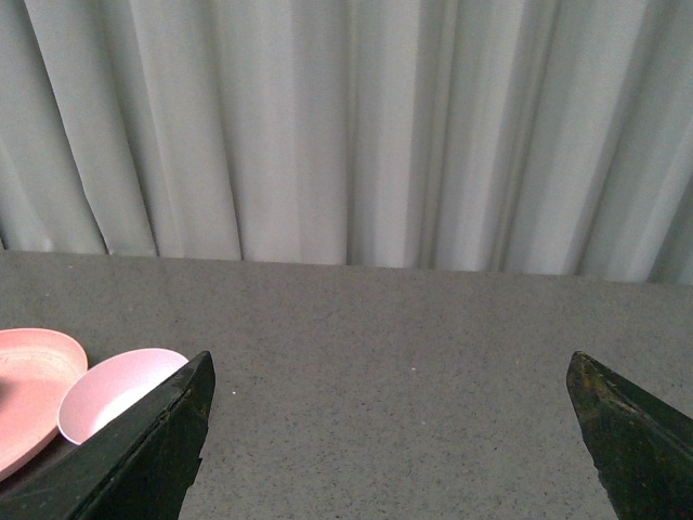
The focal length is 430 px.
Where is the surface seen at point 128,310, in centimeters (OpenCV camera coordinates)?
(-30.9, 6.4, 60.5)

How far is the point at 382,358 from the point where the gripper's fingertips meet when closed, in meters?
0.43

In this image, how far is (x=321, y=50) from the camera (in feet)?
1.79

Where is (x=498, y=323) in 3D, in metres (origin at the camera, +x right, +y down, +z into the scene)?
(0.206, 0.079, 0.586)

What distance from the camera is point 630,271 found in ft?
2.28

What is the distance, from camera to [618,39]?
0.53 m

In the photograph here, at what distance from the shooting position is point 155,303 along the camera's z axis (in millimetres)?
620

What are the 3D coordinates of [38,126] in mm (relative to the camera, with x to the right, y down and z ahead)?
(-443, -200, 612)

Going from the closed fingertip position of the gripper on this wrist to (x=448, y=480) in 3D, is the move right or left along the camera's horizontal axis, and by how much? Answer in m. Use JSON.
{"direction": "right", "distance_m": 0.084}

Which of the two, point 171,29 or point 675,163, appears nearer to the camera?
point 171,29

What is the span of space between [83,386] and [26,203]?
0.43 meters

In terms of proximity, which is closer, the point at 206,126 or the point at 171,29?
the point at 171,29

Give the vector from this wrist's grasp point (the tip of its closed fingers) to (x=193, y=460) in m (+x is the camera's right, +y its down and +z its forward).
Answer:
(-0.040, 0.018, -0.012)

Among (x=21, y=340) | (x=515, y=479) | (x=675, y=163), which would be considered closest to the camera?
(x=515, y=479)

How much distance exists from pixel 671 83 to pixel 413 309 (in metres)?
0.45

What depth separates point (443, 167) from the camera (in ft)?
2.20

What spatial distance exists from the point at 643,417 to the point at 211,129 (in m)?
0.62

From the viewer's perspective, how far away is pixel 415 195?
65.9cm

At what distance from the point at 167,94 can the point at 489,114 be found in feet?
1.43

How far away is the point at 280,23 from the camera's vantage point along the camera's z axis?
52.6cm

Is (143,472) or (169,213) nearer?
(143,472)

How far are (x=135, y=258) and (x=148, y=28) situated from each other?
0.37 m

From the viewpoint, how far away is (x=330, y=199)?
66.5 centimetres

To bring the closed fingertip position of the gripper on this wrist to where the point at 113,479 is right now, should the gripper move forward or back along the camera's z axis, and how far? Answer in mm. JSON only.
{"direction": "back", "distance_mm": 37}

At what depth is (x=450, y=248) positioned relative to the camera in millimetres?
730

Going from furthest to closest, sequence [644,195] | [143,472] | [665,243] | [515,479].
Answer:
[665,243] > [644,195] > [515,479] > [143,472]

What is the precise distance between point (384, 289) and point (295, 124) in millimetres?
273
